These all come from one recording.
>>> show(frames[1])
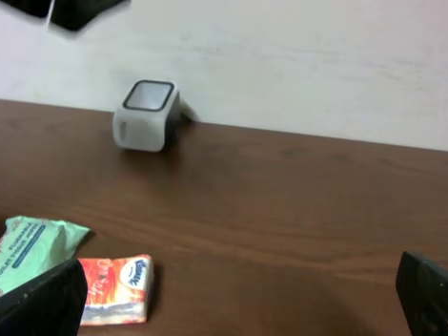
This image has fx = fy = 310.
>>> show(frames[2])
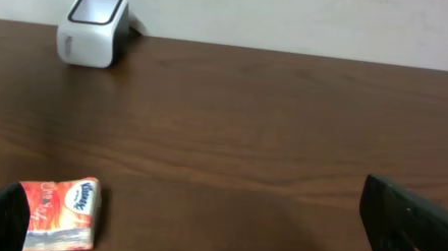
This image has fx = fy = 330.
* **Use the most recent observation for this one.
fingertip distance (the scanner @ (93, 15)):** 44.9 cm
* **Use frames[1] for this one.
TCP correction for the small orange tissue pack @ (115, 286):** Left 9.7 cm, down 11.5 cm
